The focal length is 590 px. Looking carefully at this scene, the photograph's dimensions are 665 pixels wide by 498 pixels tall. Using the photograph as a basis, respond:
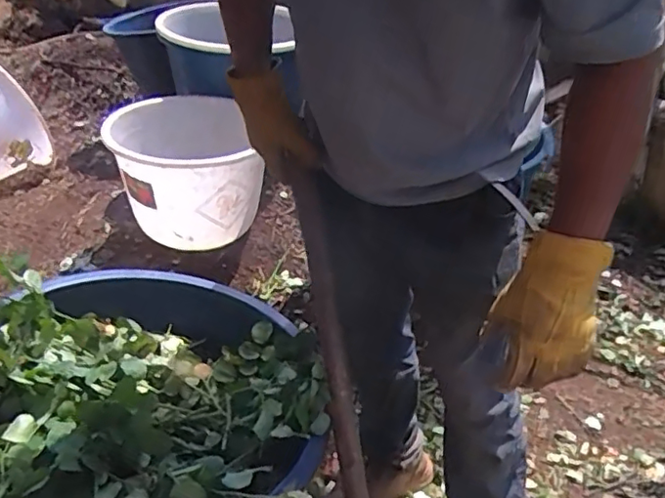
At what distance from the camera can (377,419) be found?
3.819 ft

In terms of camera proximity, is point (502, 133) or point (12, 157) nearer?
point (502, 133)

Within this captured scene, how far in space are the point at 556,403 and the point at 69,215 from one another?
163.1 cm

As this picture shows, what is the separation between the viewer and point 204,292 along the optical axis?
117.4cm

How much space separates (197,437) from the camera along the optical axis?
0.956 m

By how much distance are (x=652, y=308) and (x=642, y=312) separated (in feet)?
0.153

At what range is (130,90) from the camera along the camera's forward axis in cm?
275.0

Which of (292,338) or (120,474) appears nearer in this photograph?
(120,474)

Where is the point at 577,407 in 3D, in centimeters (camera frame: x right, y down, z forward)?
(60.3, 39.1, 146.0)

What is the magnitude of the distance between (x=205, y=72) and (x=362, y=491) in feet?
4.621

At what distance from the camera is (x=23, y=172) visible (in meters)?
2.282

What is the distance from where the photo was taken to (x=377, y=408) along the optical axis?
1.150 m

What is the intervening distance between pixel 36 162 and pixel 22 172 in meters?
0.072

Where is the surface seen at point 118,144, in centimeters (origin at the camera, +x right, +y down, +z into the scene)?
(-58.3, -28.7, 161.9)

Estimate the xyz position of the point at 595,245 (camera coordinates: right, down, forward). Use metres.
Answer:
(0.288, -0.004, 0.650)

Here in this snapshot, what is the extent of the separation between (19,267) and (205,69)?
110.1 cm

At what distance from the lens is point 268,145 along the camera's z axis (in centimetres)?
87.5

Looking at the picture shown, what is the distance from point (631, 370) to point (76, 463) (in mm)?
1368

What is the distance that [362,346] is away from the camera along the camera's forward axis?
103.8 cm

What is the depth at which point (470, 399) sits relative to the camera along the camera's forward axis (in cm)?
97.2

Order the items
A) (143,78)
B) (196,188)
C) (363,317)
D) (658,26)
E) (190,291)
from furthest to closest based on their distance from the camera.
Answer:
(143,78), (196,188), (190,291), (363,317), (658,26)

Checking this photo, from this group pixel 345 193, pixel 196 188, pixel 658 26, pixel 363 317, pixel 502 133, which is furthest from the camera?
pixel 196 188

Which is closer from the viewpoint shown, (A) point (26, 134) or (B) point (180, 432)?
(B) point (180, 432)
